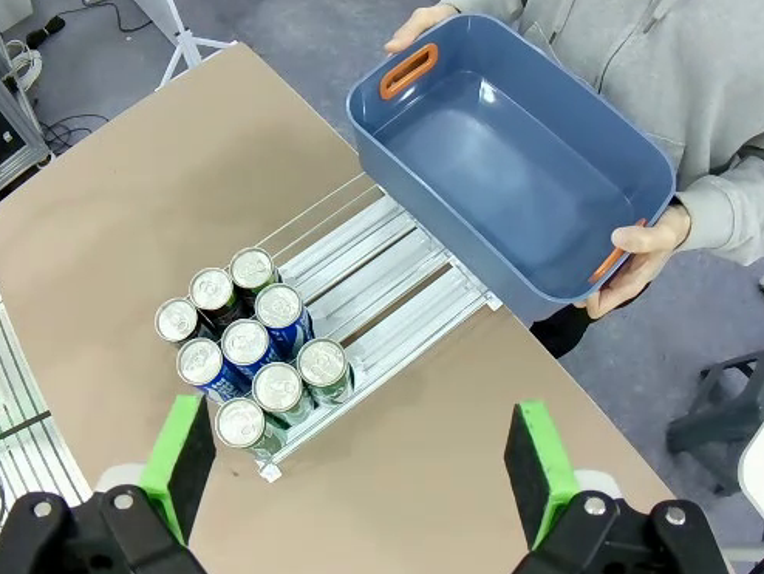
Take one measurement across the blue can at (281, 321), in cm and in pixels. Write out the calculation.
True size ≈ 4.6 cm
Opposite edges: (267, 331), (303, 307)
Apparent size = √((303 - 267)² + (331 - 307)²) = 43 px
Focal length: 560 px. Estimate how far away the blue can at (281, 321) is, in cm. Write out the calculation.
Distance = focal length × true size / apparent size = 560 × 4.6 / 43 = 59.9 cm
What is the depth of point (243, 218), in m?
0.807
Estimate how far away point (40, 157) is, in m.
1.866
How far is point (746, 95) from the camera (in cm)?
41.7
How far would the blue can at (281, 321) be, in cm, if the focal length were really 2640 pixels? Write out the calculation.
Distance = focal length × true size / apparent size = 2640 × 4.6 / 43 = 282.4 cm
